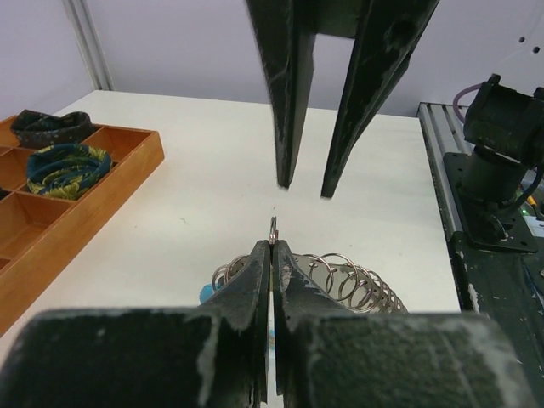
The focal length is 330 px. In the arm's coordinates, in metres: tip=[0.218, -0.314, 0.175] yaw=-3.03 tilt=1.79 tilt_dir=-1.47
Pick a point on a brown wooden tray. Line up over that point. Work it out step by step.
Brown wooden tray: pixel (42, 235)
Where the gripper would land: (284, 399)
Gap right in the picture: about -0.229 m
Gap up in the picture: about 0.127 m
Picture right, in the arm's axes = (cos(yaw), sin(yaw)) = (cos(-3.03), sin(-3.03)) = (-0.994, -0.111)
Picture up, in the arm's axes = (-sin(yaw), cos(yaw)) = (0.111, -0.994)
Move = gap right * picture right + gap up * picture up = -0.229 * (-0.994, -0.111) + 0.127 * (0.111, -0.994) = (0.242, -0.101) m
Target = tip + move = (0.218, -0.314) + (0.242, -0.101) = (0.460, -0.415) m
Length of the move = sqrt(0.242^2 + (-0.101)^2) = 0.262 m
Lined up before the move (within 0.02 m)? 0.262 >= 0.02, so no
